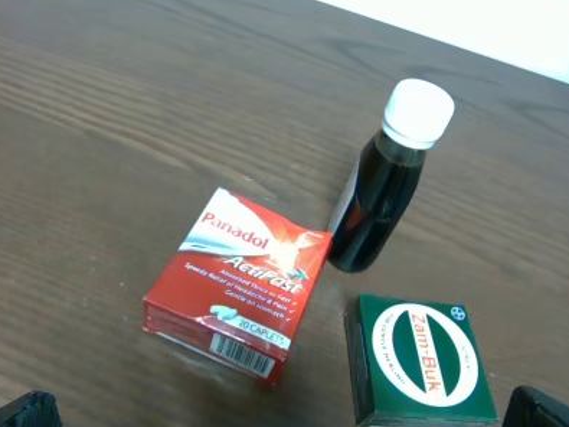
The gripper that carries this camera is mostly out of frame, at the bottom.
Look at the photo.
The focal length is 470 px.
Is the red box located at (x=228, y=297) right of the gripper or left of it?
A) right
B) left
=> B
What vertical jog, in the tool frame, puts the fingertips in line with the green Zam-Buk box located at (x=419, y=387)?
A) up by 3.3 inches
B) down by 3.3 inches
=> B
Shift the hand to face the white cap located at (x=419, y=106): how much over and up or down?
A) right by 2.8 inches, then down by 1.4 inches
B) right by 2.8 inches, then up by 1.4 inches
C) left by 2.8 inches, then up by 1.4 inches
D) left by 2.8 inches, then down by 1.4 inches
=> B
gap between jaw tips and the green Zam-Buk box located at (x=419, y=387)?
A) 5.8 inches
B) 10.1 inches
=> A
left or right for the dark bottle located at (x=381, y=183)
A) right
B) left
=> A
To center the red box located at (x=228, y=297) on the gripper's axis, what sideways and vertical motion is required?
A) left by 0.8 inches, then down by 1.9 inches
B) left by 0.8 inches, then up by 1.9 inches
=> A
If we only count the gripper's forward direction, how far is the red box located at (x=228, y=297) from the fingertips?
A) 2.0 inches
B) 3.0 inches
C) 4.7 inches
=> C
